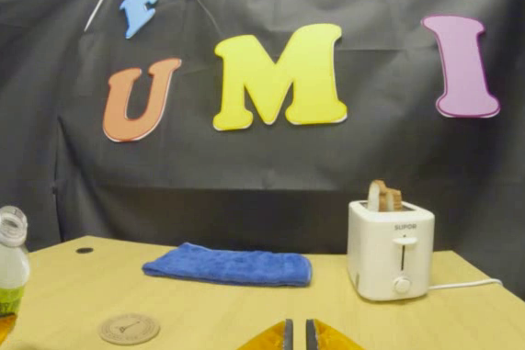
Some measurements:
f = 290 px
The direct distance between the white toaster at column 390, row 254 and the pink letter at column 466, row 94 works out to 0.45 m.
